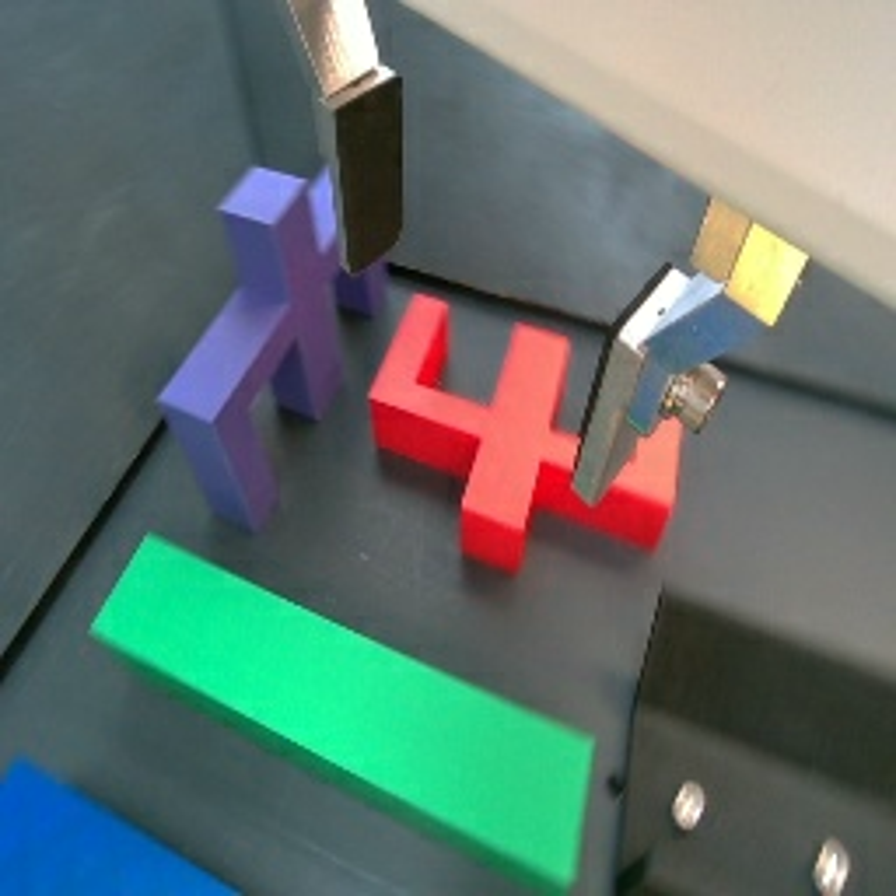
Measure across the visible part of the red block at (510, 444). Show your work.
Physical span ≈ 15.4 cm
Opposite edges: (369, 397), (674, 499)
Span in pixels = √((674 - 369)² + (499 - 397)²) = 322 px
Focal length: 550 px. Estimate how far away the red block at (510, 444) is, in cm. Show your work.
Depth = focal length × physical span / span in pixels = 550 × 15.4 / 322 = 26.3 cm
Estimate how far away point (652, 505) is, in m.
0.254
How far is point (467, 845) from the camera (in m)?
0.198
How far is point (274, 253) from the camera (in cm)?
25.2
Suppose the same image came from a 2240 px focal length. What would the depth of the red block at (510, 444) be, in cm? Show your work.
Depth = focal length × physical span / span in pixels = 2240 × 15.4 / 322 = 107.1 cm
